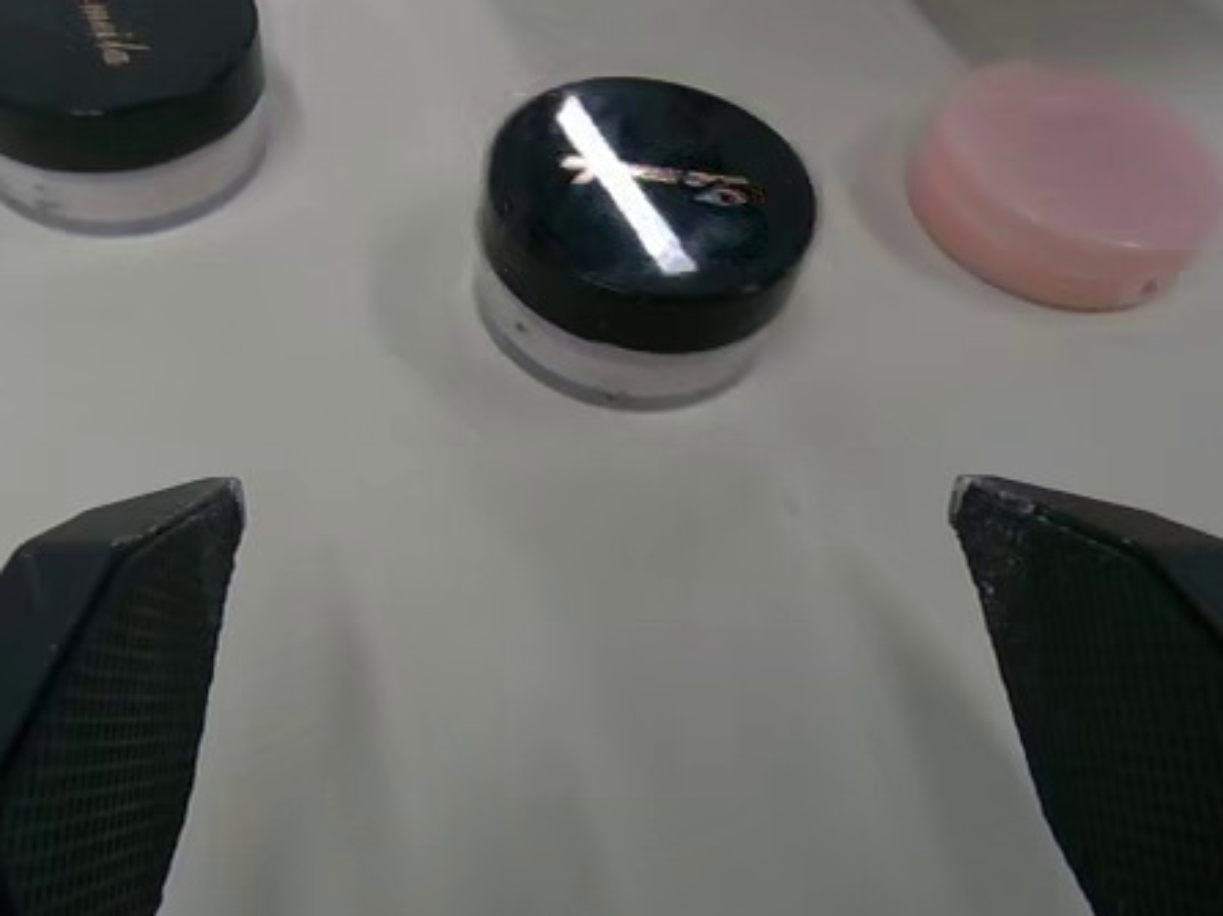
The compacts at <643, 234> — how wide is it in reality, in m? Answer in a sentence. For the compacts at <643, 234>, the width is 0.047 meters.
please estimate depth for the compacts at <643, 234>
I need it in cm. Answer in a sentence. The z-distance from the camera to the compacts at <643, 234> is 15.9 centimeters.
